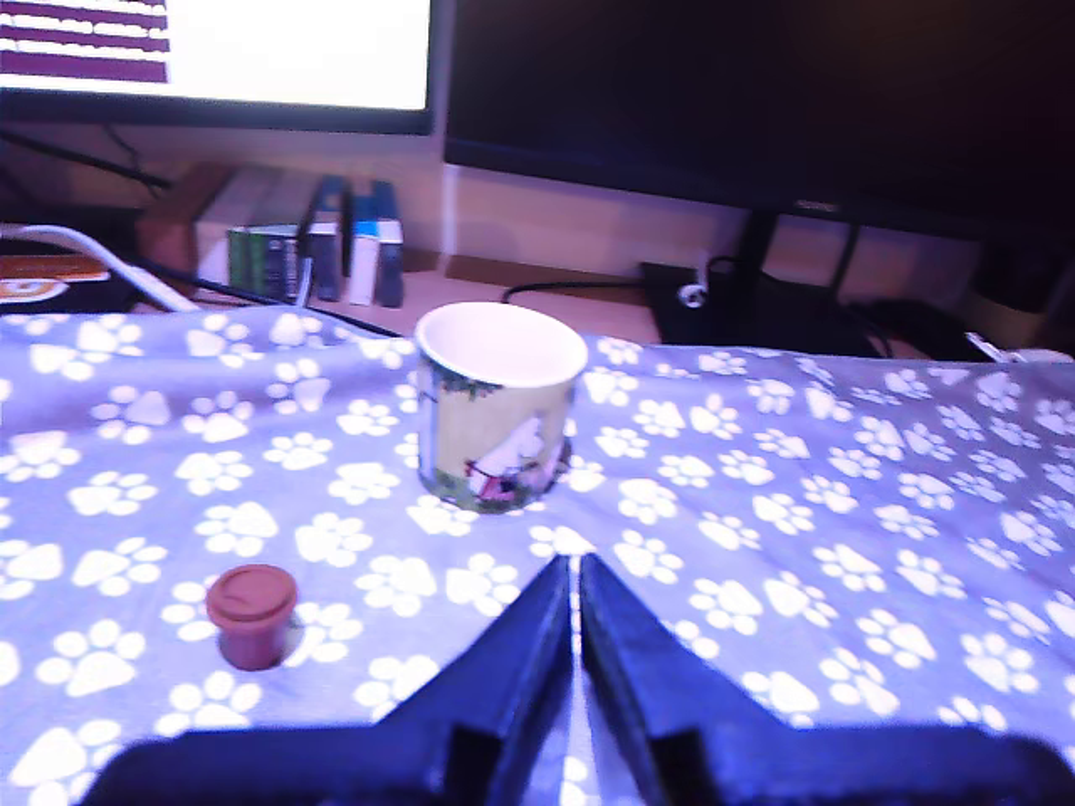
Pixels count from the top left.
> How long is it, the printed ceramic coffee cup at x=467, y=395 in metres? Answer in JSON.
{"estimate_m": 0.109}
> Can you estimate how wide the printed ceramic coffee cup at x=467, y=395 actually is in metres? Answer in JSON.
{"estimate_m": 0.070}
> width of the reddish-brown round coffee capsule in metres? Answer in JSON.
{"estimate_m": 0.026}
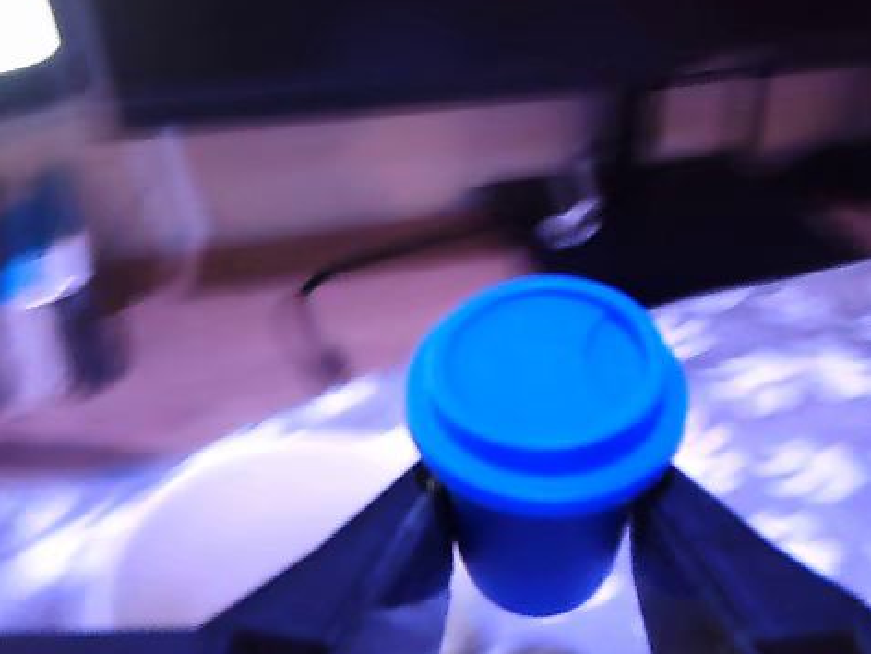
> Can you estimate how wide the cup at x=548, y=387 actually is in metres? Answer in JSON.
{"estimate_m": 0.033}
